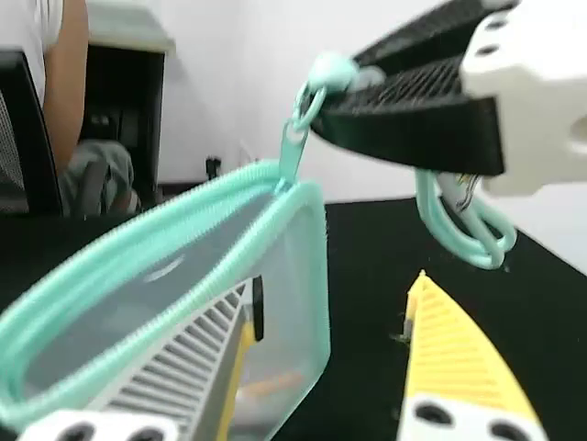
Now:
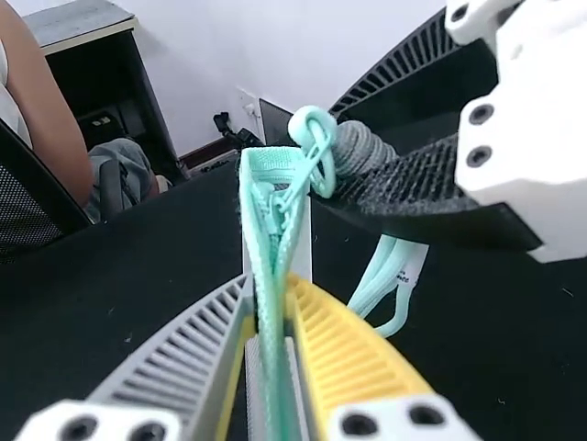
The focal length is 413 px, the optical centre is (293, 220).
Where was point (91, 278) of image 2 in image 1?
[40, 265]
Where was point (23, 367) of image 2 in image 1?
out of view
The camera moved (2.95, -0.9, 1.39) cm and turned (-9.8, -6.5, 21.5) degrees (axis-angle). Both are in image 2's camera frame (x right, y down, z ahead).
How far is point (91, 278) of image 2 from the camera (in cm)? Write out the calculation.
Match in image 1: (40, 265)
Lens distortion: small
Without the rotation = (40, 265) rotated by (9.8, 6.5, -21.5) degrees = (122, 270)
Parallax in x = 122 - 91 = 31 px
Pixels from centre = 122 - 293 = -171 px
Depth = (focal length * move right - pixels from centre * move ahead) / parallax = (413 * 2.95 - (-171) * 1.39) / 31 = (1218.35 - (-237.69)) / 31 = 1456.04 / 31 = 47.0 cm
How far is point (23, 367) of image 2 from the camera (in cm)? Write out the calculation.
Match in image 1: out of view, so can't triangulate
Depth: about 40.0 cm
